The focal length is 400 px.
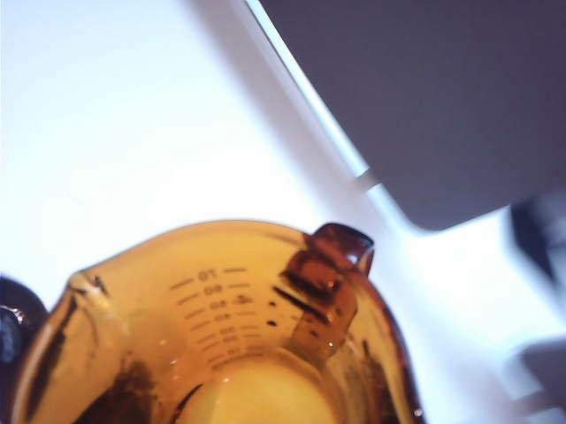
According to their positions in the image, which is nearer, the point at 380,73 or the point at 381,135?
the point at 380,73

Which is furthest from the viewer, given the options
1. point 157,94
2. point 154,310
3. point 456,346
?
point 456,346

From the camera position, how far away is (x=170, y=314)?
7.9cm

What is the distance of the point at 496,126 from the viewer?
41.0 cm

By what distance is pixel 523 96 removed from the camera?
385mm

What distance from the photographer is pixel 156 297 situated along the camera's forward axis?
7.6 cm

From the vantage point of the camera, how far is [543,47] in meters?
0.359

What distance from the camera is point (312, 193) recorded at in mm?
458

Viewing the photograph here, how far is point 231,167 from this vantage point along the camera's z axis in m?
0.381

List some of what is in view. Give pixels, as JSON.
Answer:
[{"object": "small amber measuring cup", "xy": [222, 336]}]

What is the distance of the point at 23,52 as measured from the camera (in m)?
0.275

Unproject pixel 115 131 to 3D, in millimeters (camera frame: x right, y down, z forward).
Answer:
(-131, -61, 307)

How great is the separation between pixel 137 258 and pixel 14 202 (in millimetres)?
216

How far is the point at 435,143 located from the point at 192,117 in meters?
0.265

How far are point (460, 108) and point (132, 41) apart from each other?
12.73 inches

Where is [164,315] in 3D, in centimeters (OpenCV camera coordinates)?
(-2.4, 2.0, 7.8)

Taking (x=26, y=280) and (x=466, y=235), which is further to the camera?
(x=466, y=235)

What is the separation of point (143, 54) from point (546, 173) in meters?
0.403
